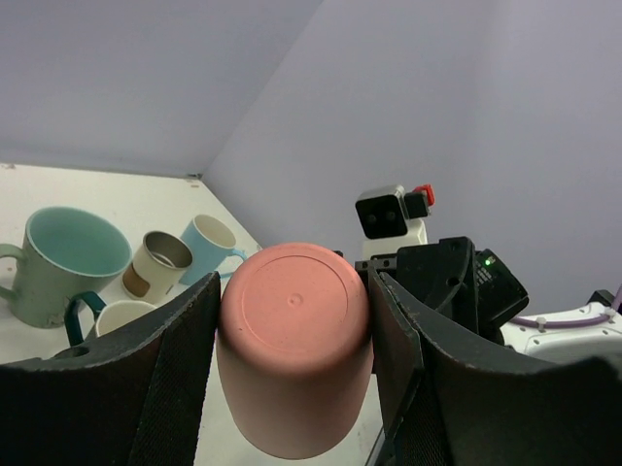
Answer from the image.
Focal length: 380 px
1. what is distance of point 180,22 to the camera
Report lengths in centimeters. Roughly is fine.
Approximately 66 cm.
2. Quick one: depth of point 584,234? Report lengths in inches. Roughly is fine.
Approximately 28 in.
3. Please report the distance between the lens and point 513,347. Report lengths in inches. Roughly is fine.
Approximately 16 in.
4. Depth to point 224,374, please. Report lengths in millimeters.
Approximately 140 mm.
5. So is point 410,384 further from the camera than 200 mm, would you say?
Nope.
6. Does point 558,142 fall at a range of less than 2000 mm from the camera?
Yep.
